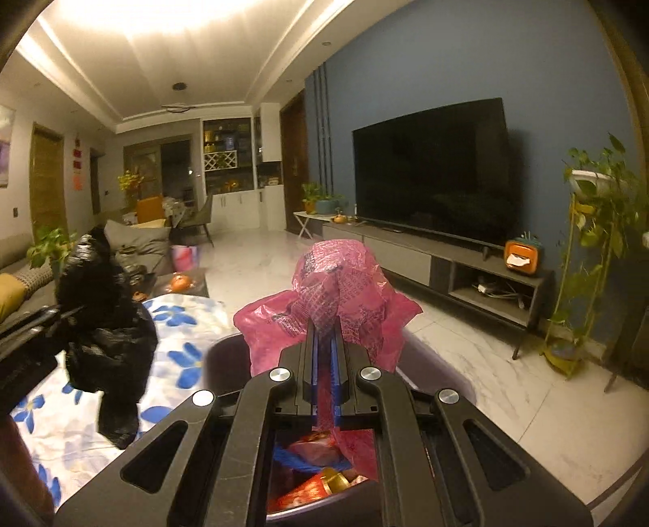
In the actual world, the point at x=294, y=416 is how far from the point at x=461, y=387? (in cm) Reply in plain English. My estimate is 19 cm.
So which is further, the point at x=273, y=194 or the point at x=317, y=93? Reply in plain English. The point at x=273, y=194 is further.
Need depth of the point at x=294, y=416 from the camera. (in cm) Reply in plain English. Maybe 7 cm.
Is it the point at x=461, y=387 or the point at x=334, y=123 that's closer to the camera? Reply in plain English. The nearer one is the point at x=461, y=387.
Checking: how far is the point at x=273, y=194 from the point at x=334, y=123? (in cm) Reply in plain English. I'd say 211 cm.
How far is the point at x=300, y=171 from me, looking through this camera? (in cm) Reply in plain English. The camera is 373 cm from the point at x=300, y=171.
